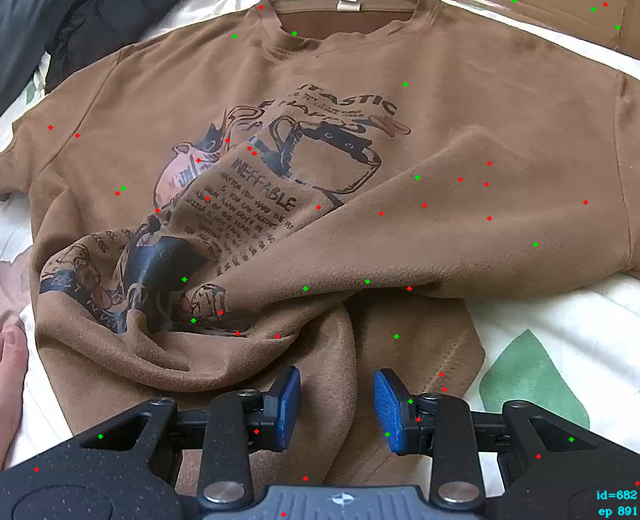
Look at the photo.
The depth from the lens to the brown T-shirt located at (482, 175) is 21.7 cm.
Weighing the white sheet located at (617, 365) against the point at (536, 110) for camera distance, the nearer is the white sheet located at (617, 365).
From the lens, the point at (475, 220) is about 19.2 cm away.
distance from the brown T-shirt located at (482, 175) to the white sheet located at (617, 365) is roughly 13.5 cm
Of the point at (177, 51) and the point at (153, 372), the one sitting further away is the point at (177, 51).
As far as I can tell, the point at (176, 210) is 22.1 cm from the camera.
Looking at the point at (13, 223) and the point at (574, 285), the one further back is the point at (13, 223).
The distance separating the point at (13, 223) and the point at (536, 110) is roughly 51.4 cm.
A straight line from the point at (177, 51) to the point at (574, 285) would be 43.9 cm long.
